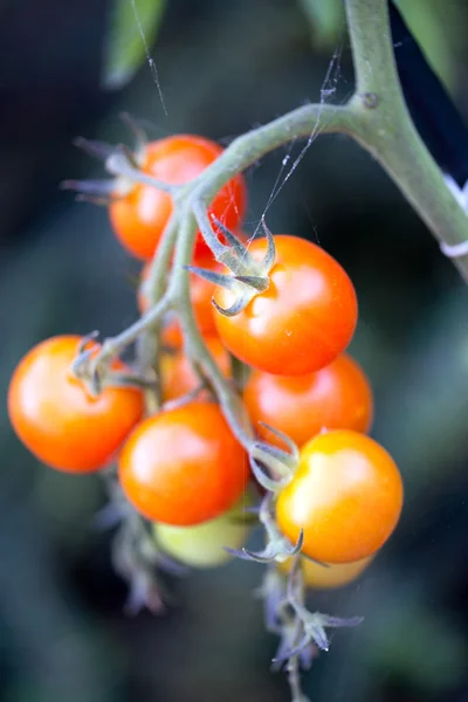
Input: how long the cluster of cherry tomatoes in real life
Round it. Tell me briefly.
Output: 0.09m end to end.
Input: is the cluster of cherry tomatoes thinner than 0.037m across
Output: No.
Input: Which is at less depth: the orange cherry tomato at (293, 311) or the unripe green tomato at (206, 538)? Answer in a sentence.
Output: The orange cherry tomato sits closer.
